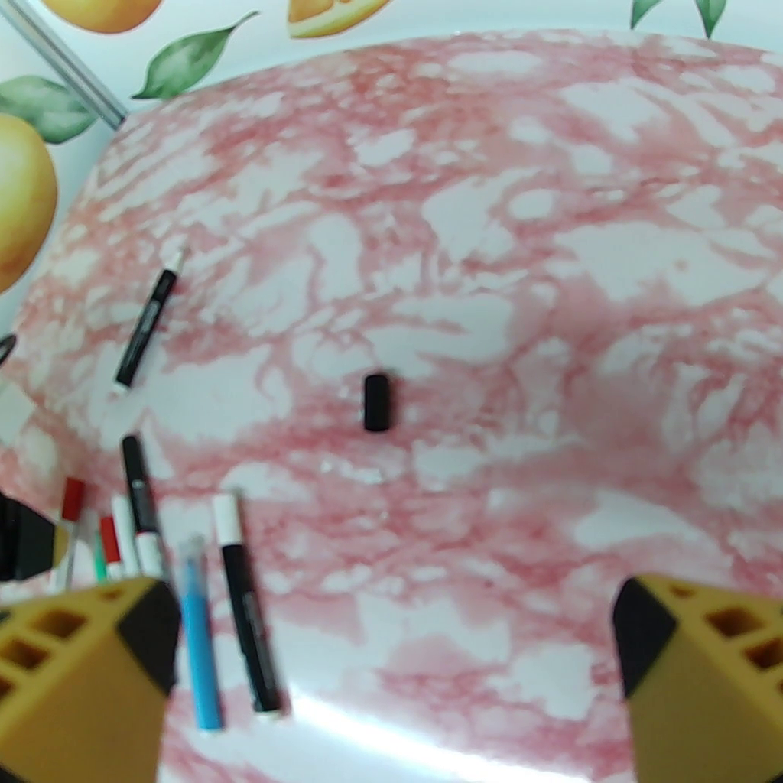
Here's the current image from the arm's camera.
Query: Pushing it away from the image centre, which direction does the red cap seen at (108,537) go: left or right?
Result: Left
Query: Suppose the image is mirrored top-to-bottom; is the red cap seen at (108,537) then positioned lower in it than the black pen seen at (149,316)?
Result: No
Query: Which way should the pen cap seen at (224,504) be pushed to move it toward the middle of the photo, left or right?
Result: Right
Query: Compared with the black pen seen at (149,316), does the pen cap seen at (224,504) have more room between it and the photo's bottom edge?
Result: No
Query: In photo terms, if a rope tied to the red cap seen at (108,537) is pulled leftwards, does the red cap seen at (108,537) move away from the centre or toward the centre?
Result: Away from the centre
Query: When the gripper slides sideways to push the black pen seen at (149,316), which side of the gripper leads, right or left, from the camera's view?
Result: Left
